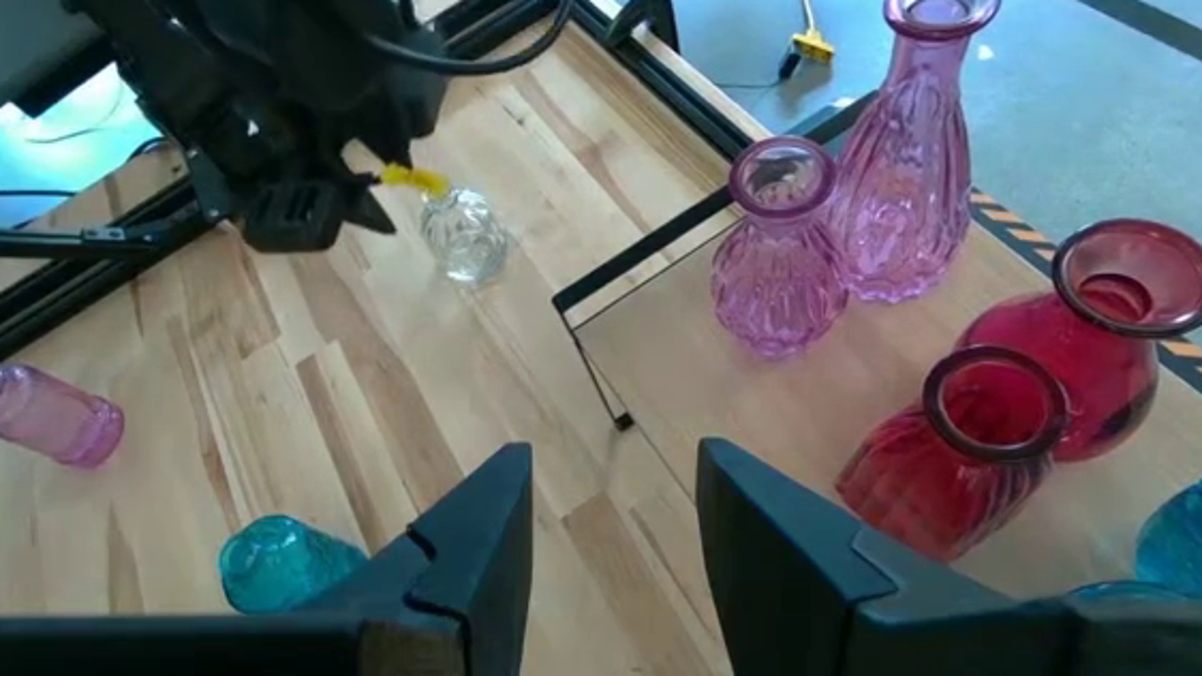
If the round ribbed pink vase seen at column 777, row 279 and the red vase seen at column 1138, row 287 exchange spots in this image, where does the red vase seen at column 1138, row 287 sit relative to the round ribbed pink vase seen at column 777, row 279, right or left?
Left.
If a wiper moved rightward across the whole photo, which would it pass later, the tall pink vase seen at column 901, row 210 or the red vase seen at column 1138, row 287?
The red vase.
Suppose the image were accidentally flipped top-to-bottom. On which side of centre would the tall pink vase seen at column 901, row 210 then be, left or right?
Right.
